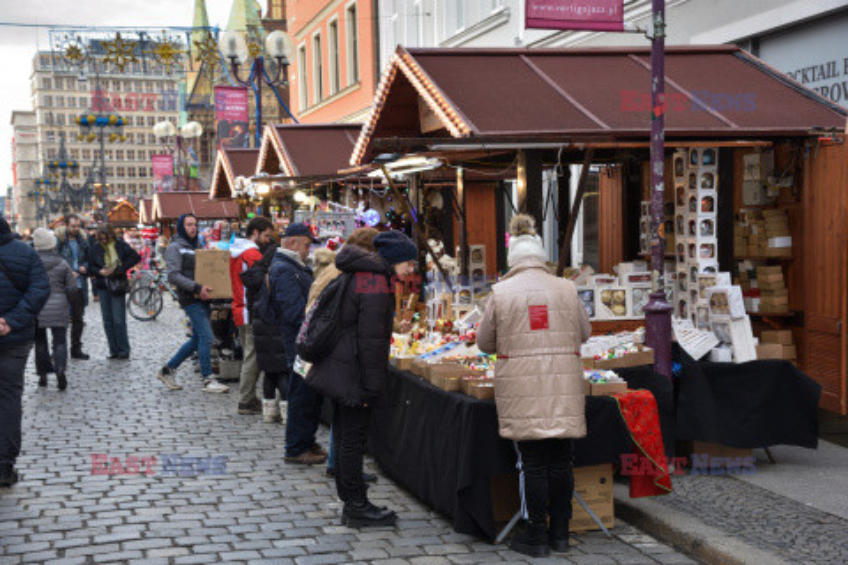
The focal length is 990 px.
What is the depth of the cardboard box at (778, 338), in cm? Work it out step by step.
Opposite edges: (759, 337), (793, 337)
Real size ≈ 29.0 cm
Apparent size = 793 − 759 = 34 px
Distance = focal length × real size ÷ apparent size = 990 × 29.0 ÷ 34 = 844.4 cm
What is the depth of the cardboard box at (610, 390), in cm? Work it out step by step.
Opposite edges: (589, 390), (627, 388)
Real size ≈ 23.7 cm
Apparent size = √((627 − 589)² + (390 − 388)²) = 38 px
Distance = focal length × real size ÷ apparent size = 990 × 23.7 ÷ 38 = 617.4 cm
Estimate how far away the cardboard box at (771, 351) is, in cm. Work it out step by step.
Opposite edges: (756, 351), (784, 352)
Real size ≈ 20.8 cm
Apparent size = √((784 − 756)² + (352 − 351)²) = 28 px
Distance = focal length × real size ÷ apparent size = 990 × 20.8 ÷ 28 = 735.4 cm
